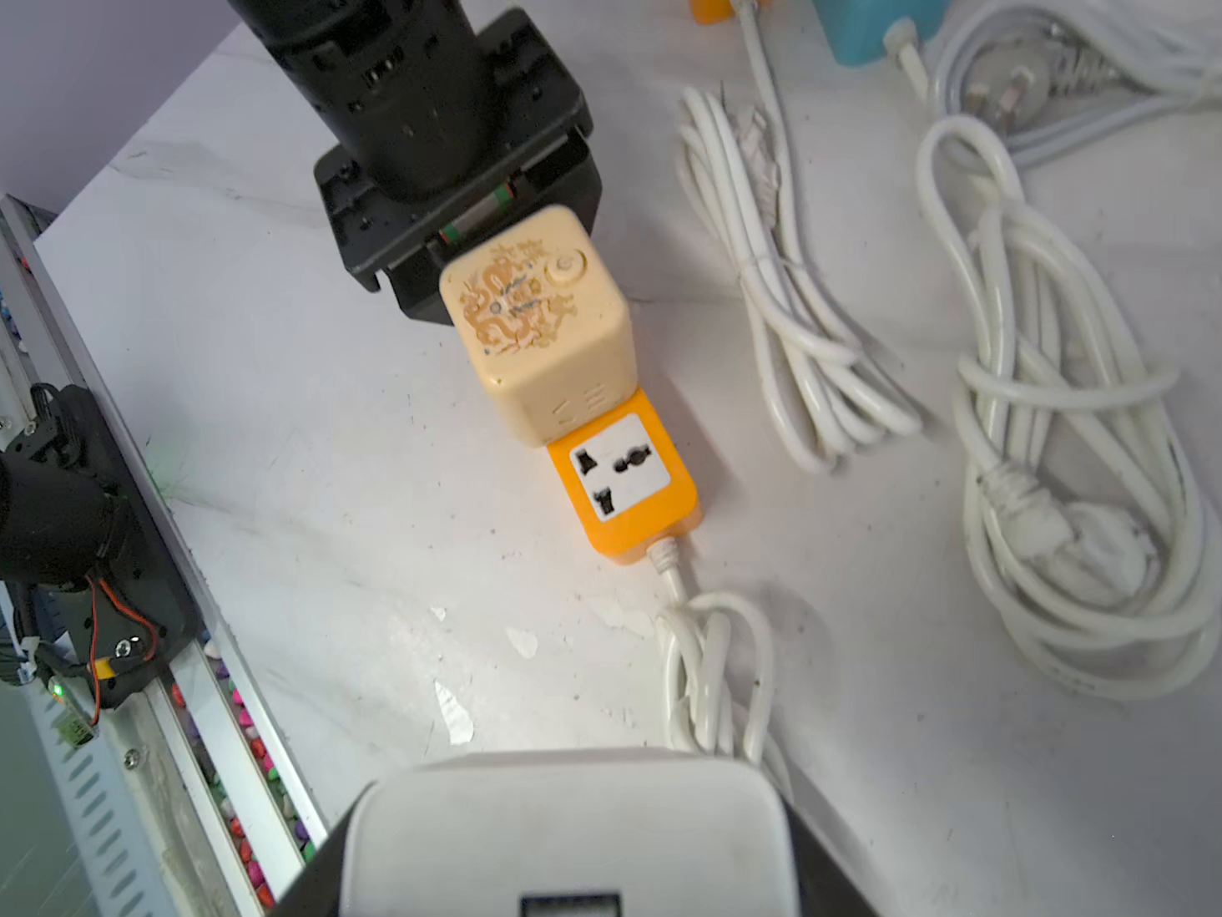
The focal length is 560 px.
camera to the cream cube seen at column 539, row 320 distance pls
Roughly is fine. 202 mm
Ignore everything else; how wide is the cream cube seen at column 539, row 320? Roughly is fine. 58 mm
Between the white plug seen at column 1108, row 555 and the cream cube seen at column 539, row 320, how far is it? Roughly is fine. 203 mm
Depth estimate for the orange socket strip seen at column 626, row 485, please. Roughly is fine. 230 mm
